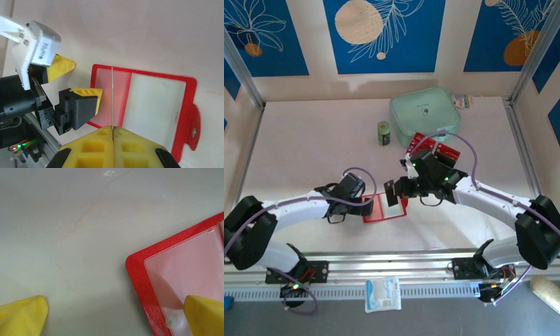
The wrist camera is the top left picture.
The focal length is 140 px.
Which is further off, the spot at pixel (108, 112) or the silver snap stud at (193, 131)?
the spot at pixel (108, 112)
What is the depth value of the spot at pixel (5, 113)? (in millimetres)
163 millimetres
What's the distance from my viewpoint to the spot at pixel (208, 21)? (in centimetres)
15.4 centimetres
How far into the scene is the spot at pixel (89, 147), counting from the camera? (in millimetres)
73 millimetres
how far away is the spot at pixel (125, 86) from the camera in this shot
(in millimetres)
213 millimetres
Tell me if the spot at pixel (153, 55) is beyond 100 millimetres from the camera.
yes
